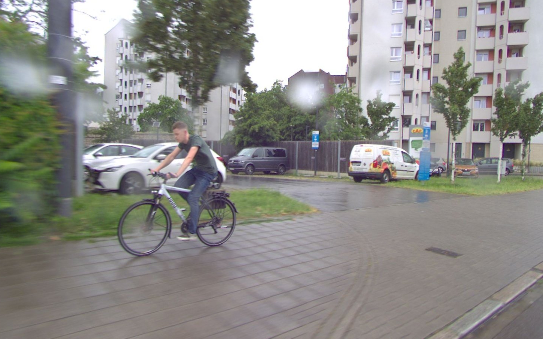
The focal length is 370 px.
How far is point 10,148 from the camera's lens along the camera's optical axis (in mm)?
4798

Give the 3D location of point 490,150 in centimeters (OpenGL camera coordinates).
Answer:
(2582, 222, -4456)

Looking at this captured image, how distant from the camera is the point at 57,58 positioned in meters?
5.75

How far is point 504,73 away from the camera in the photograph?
4239 cm

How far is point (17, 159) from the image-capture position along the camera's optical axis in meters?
5.00

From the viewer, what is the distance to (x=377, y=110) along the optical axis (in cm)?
2694

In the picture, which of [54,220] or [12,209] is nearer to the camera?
[12,209]

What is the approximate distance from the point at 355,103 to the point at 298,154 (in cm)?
1780

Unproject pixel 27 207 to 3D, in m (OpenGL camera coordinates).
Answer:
(-3.51, -0.53, -5.24)

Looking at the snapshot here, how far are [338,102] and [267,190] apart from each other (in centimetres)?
3517

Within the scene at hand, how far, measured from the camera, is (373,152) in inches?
683

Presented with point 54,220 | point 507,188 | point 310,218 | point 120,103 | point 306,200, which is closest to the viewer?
point 54,220

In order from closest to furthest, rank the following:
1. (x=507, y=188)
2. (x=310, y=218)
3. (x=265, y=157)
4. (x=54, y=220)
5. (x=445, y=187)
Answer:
1. (x=54, y=220)
2. (x=310, y=218)
3. (x=445, y=187)
4. (x=507, y=188)
5. (x=265, y=157)

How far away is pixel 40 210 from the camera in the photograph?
5634 millimetres

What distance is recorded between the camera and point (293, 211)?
8439mm

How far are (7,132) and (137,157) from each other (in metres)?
5.34

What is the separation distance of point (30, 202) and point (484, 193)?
15.0 meters

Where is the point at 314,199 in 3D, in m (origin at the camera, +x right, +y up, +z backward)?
(1.20, -0.81, -10.47)

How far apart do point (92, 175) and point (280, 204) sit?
17.0 ft

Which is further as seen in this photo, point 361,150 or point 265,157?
point 265,157

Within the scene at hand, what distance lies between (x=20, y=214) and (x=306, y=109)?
4064cm

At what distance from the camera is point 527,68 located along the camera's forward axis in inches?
1701

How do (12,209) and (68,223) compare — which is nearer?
(12,209)
